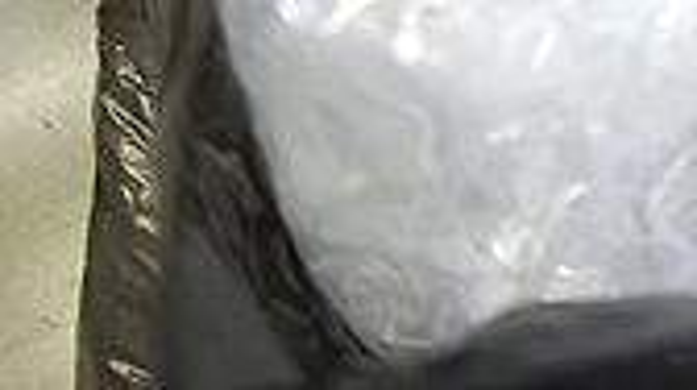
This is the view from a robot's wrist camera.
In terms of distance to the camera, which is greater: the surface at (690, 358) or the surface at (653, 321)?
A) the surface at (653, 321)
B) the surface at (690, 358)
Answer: A) the surface at (653, 321)
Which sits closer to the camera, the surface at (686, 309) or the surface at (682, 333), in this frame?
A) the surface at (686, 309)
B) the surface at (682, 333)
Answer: B) the surface at (682, 333)
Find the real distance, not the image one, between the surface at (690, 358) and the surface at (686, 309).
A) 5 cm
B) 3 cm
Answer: A) 5 cm
